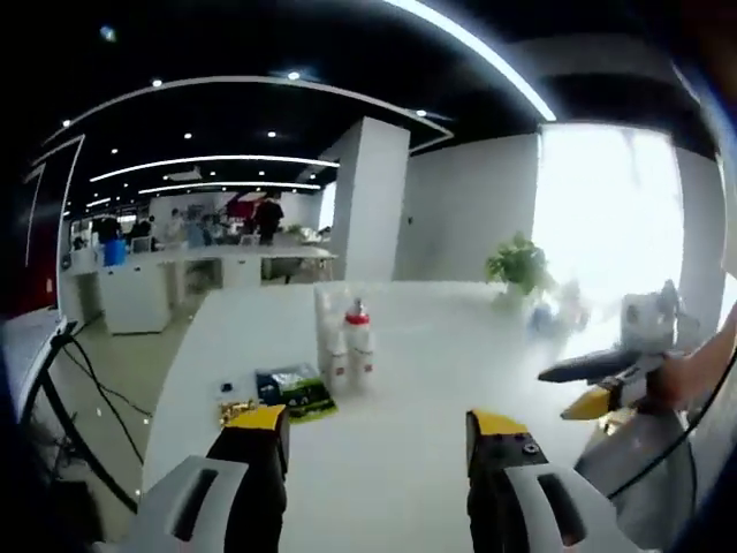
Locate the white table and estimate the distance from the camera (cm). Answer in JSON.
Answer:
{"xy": [403, 462], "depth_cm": 26.1}

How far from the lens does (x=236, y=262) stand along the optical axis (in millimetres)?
1978

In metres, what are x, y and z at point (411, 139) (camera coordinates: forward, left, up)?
(3.031, -0.466, 2.374)

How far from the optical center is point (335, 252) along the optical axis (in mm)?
2933

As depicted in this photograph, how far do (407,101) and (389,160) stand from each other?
0.833 m

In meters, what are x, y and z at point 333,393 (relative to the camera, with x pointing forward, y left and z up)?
(0.379, 0.078, -0.154)

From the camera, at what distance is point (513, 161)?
2097mm

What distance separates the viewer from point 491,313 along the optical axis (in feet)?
3.071

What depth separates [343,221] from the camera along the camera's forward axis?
108.15 inches

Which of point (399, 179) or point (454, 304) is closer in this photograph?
point (454, 304)

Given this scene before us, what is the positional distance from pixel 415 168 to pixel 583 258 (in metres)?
2.766

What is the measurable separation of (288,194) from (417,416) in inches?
212.17

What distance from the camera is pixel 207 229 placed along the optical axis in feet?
10.782

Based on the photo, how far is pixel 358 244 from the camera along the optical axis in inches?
107.88

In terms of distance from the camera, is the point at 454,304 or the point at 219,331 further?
the point at 454,304

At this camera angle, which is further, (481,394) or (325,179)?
(325,179)

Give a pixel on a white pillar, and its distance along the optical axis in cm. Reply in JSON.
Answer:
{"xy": [366, 195], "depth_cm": 259.8}

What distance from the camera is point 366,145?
7.873 ft

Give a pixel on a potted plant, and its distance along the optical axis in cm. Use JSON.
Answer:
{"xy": [518, 265], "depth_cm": 102.0}

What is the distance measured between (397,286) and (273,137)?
3.790 meters
